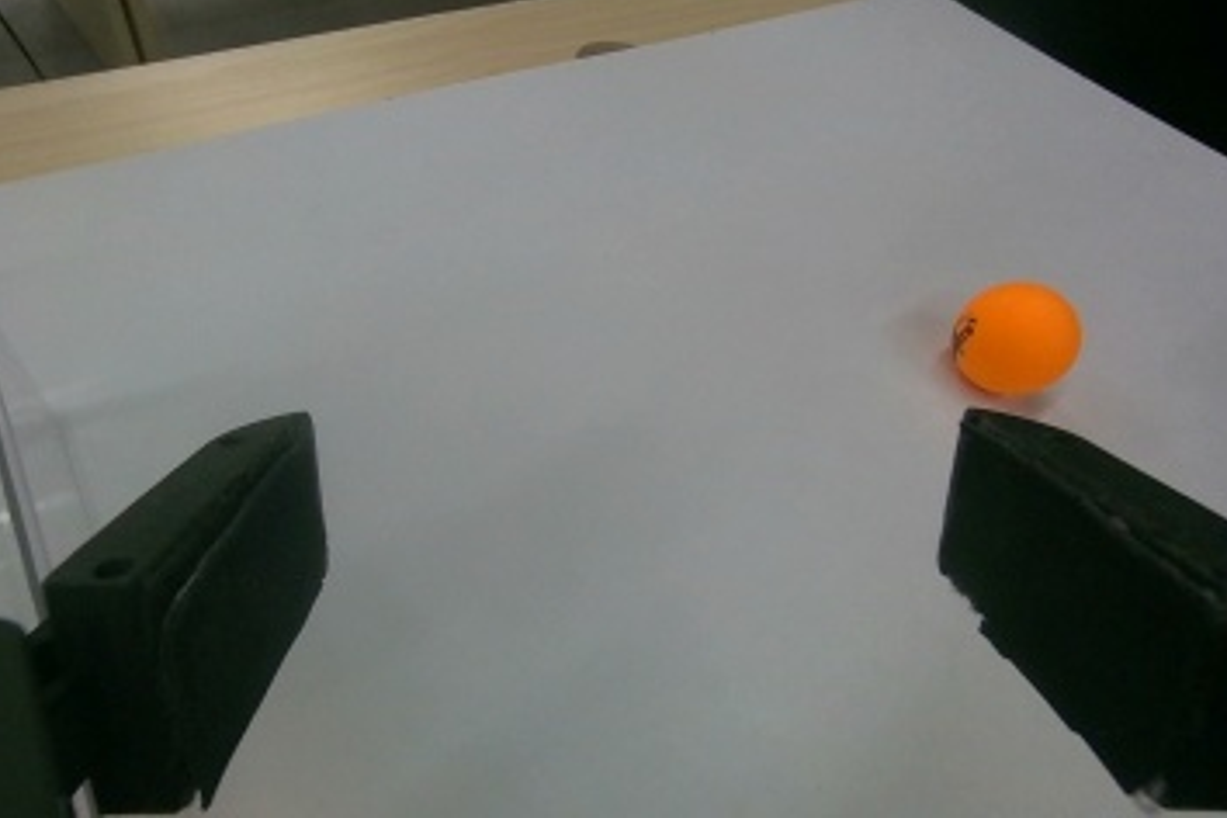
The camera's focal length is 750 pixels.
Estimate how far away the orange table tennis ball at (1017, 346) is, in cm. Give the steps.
Real size ~ 3.8 cm
Edge pixels: (1017, 282), (1017, 393)
Apparent size = 393 - 282 = 111 px
Distance = focal length * real size / apparent size = 750 * 3.8 / 111 = 25.7 cm
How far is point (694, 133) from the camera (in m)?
0.358
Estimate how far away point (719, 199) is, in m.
0.328
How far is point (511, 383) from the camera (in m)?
0.249
